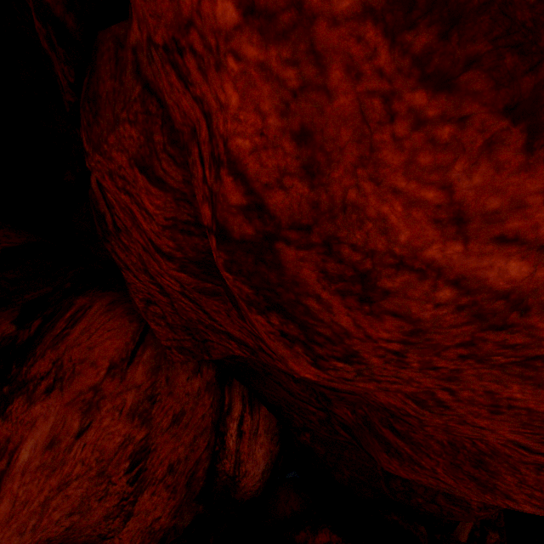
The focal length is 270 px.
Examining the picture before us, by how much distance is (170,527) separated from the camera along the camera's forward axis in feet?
17.7

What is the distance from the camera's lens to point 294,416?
6.38 m

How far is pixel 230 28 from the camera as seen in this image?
39.7 inches

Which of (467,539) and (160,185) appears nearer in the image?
(160,185)

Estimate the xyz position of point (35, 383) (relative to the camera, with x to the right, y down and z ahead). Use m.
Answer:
(-3.97, 1.87, 4.56)

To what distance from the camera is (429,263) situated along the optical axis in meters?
1.05

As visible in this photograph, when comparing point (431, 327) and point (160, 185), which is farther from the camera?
point (160, 185)

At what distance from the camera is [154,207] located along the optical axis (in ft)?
7.72

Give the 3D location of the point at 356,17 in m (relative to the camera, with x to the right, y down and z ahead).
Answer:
(0.25, -0.76, 0.81)

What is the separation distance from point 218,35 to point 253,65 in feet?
0.65

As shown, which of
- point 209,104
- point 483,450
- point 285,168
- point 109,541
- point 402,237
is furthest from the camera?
point 109,541

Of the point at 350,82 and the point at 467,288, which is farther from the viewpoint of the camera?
the point at 467,288

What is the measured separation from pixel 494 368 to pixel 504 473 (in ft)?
8.78

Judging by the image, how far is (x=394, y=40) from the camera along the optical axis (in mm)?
794

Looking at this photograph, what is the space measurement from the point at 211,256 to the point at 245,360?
3.19 metres

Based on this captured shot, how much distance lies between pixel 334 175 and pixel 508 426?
84.4 inches

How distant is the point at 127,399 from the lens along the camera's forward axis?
4992 mm

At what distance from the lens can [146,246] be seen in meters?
3.13

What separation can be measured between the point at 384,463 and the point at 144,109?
18.4 feet

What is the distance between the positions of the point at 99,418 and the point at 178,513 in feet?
8.78

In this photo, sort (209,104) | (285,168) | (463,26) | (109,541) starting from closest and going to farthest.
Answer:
(463,26), (285,168), (209,104), (109,541)

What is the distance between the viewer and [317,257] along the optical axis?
4.19 feet

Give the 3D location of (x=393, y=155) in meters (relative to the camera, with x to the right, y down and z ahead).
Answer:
(0.42, -0.40, 0.95)
